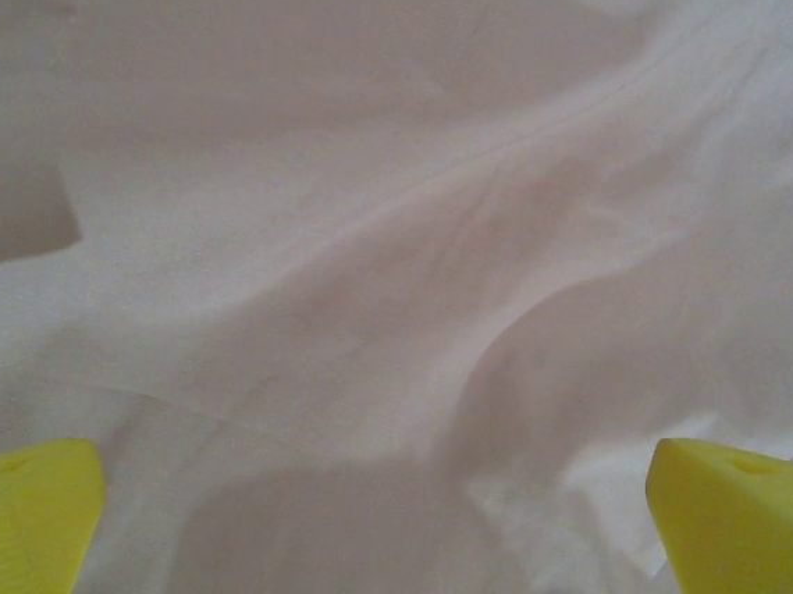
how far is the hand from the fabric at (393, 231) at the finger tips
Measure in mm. It's 85 millimeters.
